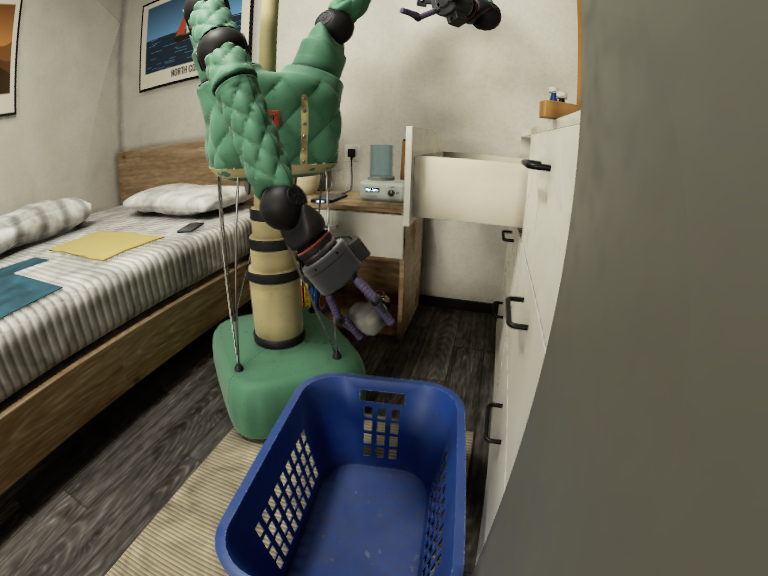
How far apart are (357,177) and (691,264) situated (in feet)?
6.07

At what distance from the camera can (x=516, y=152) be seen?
5.278 ft

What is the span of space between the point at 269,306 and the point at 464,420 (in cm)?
65.2

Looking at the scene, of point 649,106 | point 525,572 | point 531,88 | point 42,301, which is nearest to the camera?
point 649,106

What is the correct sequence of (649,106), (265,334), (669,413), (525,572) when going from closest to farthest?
(669,413) < (649,106) < (525,572) < (265,334)

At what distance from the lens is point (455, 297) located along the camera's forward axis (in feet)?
6.36

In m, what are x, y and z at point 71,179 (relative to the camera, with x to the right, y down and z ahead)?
(-1.972, -0.685, 1.842)

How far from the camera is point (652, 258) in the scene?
0.12 metres

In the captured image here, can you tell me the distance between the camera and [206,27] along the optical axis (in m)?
0.56

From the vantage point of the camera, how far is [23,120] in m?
1.39

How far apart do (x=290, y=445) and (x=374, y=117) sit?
1493 mm

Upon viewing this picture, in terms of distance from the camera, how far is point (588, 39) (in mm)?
210

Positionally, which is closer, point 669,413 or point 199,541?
point 669,413

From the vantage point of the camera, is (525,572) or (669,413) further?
(525,572)

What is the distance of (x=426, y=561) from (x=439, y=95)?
172.1cm

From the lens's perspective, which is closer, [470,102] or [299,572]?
[299,572]

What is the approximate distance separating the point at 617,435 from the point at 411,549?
79.8 cm

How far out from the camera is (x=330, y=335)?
1273 mm

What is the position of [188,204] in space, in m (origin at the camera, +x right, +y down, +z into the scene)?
(-0.886, -0.378, 1.590)

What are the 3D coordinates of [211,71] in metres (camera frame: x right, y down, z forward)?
(-0.290, -0.364, 0.542)

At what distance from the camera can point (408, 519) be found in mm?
815

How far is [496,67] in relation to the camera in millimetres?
1490

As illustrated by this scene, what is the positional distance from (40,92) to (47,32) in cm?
38.8
